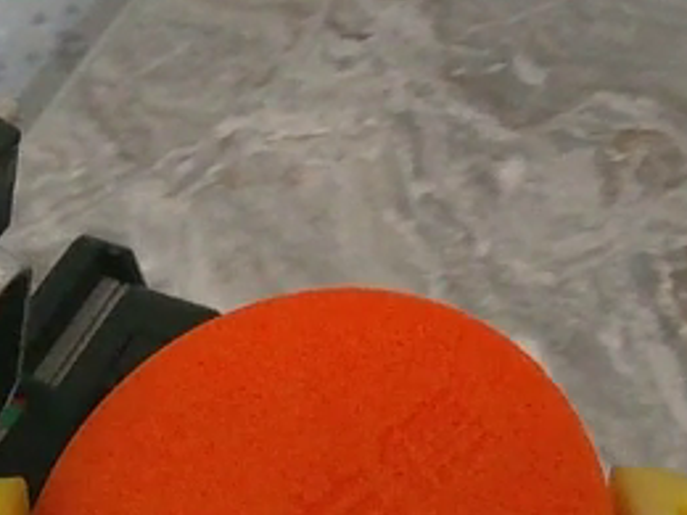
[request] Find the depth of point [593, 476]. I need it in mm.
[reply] It's about 85 mm away.
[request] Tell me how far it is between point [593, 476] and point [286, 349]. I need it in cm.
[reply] Around 2.8 cm.
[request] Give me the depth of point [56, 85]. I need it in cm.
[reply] Estimated at 81.8 cm.
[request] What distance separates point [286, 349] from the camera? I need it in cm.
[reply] It's about 9.2 cm away.
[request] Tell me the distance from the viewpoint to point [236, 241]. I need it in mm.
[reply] It's roughly 633 mm from the lens.
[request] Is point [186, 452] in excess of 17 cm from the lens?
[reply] No.
